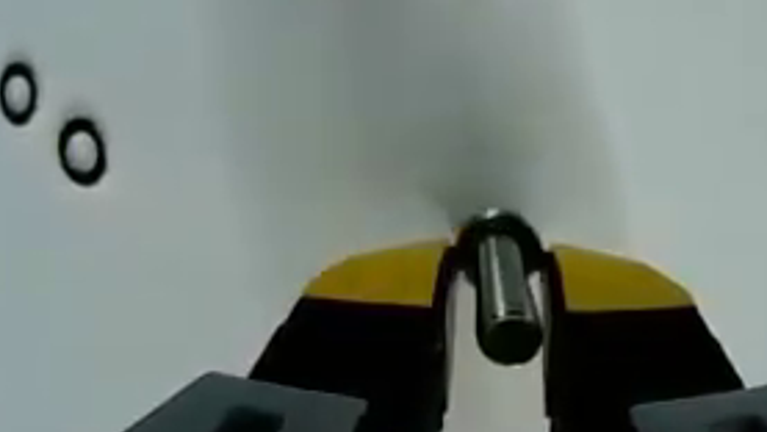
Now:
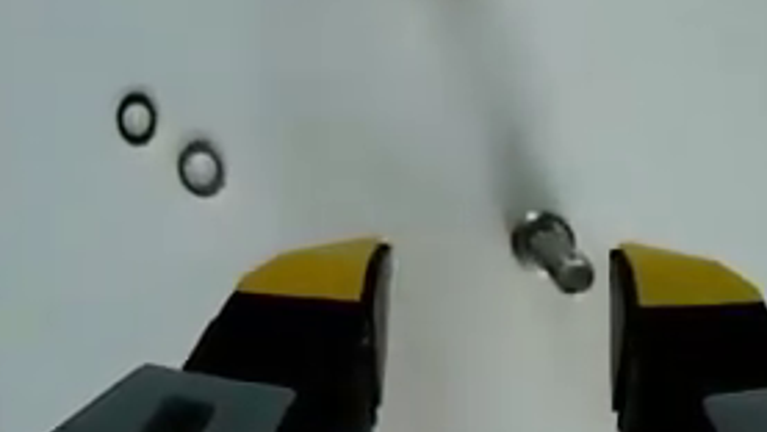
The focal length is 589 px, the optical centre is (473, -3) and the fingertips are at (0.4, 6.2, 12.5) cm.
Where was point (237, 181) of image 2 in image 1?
[117, 166]
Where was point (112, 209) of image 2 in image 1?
[4, 199]
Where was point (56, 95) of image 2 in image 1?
out of view
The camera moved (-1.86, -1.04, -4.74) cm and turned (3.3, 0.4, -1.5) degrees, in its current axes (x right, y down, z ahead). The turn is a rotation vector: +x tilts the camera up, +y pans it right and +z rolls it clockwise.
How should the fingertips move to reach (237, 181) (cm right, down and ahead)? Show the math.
In image 1: (117, 166)
Lens distortion: too large to triangulate
Estimated depth ≈ 17.8 cm
Right of the camera ≈ -7.8 cm
Down from the camera ≈ 6.1 cm
From the fingertips = (right, down, depth) − fingertips = (-7.8, 6.1, 17.8) − (0.4, 6.2, 12.5) = (-8.2, -0.1, 5.3) cm
Would the fingertips close on that exact spot? no
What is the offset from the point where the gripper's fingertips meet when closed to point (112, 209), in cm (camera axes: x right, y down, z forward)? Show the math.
In image 1: (4, 199)
Lens distortion: too large to triangulate
Estimated depth ≈ 17.3 cm
Right of the camera ≈ -13.0 cm
Down from the camera ≈ 7.6 cm
From the fingertips = (right, down, depth) − fingertips = (-13.0, 7.6, 17.3) − (0.4, 6.2, 12.5) = (-13.4, 1.4, 4.8) cm
Would the fingertips close on that exact spot? no
